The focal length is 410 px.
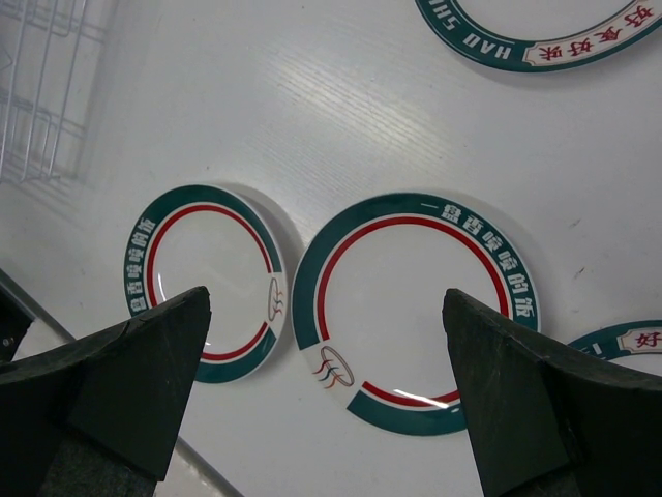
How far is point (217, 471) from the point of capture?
436 mm

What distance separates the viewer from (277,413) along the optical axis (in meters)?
0.397

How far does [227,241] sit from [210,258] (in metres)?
0.028

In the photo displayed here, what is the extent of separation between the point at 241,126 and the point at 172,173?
0.096m

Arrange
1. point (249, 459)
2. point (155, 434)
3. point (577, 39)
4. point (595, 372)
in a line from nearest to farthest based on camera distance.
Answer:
point (595, 372) → point (155, 434) → point (577, 39) → point (249, 459)

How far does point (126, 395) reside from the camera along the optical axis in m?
0.092

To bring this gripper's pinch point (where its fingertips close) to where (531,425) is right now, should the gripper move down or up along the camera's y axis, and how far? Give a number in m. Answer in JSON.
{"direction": "down", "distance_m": 0.017}

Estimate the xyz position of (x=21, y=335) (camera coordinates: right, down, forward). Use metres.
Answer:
(-0.412, 0.116, 0.521)

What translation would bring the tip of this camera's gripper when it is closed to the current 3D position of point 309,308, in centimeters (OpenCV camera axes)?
(-2.1, 3.6, 21.2)

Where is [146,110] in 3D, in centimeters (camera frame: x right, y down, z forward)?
(-20.5, -14.5, 42.9)

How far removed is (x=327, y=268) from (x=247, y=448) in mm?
215

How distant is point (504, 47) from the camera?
289 mm

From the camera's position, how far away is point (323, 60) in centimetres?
35.2

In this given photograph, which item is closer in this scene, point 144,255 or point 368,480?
point 368,480

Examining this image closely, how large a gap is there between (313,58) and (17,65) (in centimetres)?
40.6

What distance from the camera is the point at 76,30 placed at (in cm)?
45.7

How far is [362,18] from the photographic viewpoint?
1.105 ft

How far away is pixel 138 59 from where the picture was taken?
429 mm

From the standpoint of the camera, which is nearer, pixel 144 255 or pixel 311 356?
pixel 311 356

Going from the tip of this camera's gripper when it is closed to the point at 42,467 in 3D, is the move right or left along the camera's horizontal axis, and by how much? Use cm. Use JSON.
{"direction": "left", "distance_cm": 4.5}

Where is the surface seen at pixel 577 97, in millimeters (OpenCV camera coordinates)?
(169, -105, 284)

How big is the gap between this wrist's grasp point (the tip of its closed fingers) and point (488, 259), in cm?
19.6

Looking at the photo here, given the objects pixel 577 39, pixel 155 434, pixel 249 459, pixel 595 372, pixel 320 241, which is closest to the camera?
pixel 595 372

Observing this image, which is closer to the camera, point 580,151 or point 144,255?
point 580,151

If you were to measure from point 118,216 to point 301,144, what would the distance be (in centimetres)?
24.1

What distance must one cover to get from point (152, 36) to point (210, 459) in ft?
1.480

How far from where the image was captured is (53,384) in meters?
0.069
